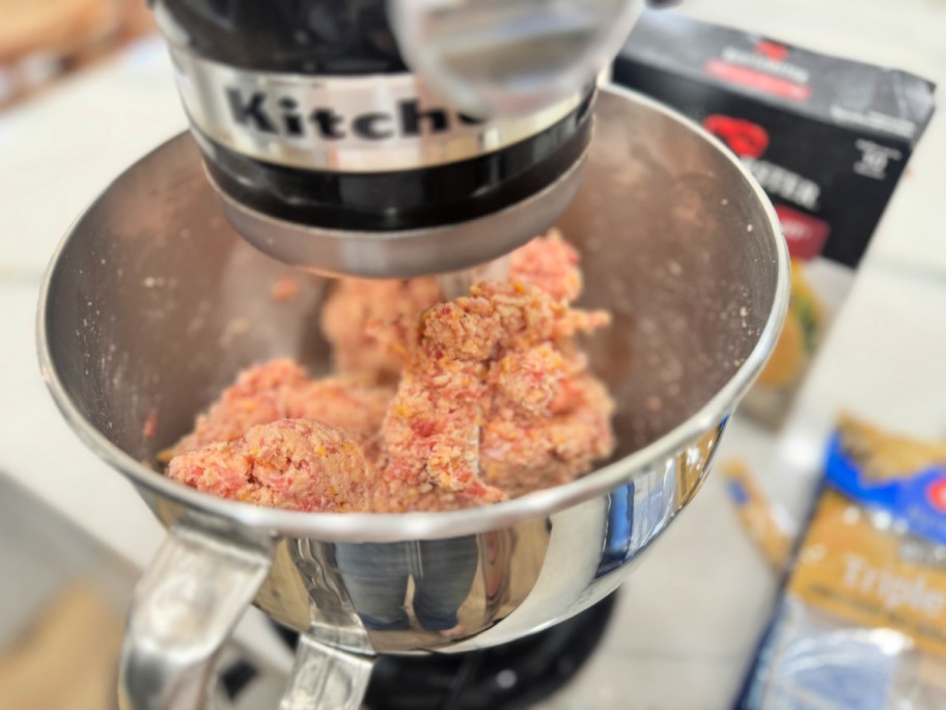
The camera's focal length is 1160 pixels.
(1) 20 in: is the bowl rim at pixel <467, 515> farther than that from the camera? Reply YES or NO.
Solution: NO.
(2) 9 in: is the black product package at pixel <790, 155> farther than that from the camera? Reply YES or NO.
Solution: YES.
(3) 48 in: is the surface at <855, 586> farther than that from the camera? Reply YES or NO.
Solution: NO.
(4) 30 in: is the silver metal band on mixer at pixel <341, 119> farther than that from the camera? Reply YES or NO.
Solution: NO.
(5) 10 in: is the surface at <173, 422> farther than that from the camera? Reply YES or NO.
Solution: YES.
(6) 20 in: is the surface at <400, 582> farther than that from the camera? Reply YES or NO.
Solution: NO.
